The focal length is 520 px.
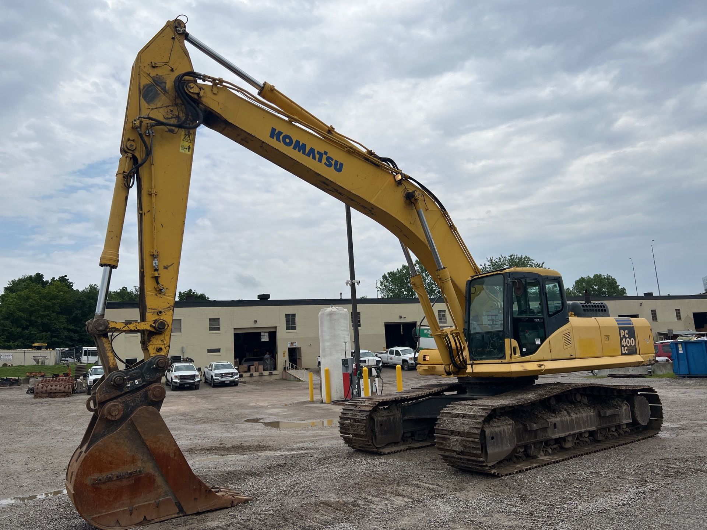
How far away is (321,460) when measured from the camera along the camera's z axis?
8.52 m

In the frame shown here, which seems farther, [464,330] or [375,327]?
[375,327]

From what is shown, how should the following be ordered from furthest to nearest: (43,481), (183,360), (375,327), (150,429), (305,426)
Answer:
(375,327) → (183,360) → (305,426) → (43,481) → (150,429)

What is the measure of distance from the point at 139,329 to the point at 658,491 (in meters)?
6.51

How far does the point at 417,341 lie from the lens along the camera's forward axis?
11.5 m

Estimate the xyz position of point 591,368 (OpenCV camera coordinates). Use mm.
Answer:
(4151, 1801, 9039)

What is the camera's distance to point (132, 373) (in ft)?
18.8

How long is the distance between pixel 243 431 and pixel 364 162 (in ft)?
25.5

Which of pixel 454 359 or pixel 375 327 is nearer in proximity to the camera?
pixel 454 359

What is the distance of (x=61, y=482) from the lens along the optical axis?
8023 mm

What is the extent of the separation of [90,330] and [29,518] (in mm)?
2531

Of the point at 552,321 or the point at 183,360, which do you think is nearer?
the point at 552,321

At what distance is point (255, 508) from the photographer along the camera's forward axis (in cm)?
601

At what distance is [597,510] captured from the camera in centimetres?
564

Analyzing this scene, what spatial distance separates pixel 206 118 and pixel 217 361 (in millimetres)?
34531

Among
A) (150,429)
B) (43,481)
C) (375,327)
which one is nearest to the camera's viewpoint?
(150,429)

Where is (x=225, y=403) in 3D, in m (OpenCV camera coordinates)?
(-5.13, 5.56, 20.78)

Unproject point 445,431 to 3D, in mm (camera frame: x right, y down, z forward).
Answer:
(1332, 2412, 7488)

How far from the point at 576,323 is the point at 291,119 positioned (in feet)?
19.3

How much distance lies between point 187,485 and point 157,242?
9.51ft

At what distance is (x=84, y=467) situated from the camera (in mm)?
5121

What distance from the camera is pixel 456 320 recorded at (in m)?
9.00

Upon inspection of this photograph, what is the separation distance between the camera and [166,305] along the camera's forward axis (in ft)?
20.9
